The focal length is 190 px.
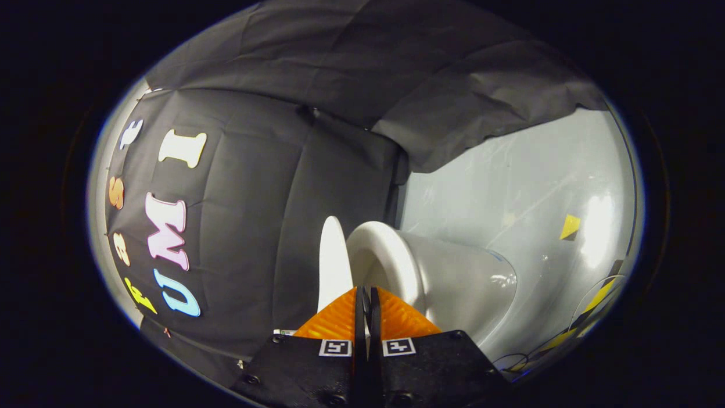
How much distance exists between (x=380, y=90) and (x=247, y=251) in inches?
33.22

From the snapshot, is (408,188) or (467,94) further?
(408,188)

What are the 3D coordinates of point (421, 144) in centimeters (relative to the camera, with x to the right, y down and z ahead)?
(23.8, -28.1, 71.8)

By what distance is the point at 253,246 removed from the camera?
0.641 m

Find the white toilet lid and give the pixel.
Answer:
(333, 265)

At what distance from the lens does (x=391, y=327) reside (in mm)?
79

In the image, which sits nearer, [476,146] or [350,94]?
[476,146]

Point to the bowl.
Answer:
(470, 285)

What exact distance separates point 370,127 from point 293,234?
62.2cm

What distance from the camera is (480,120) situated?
0.445 m

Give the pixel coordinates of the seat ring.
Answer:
(392, 259)

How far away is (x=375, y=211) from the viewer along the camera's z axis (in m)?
0.827

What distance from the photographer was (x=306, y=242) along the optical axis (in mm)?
716

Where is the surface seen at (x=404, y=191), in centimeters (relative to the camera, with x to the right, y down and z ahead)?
(20.6, -7.2, 92.9)

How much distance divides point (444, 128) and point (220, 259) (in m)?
1.041

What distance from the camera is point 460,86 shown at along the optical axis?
0.400 m

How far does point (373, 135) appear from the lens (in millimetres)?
797

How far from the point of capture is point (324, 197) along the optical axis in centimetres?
73.0

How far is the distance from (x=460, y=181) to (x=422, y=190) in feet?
0.764

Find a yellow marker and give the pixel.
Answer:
(570, 226)

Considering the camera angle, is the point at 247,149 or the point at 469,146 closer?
the point at 469,146
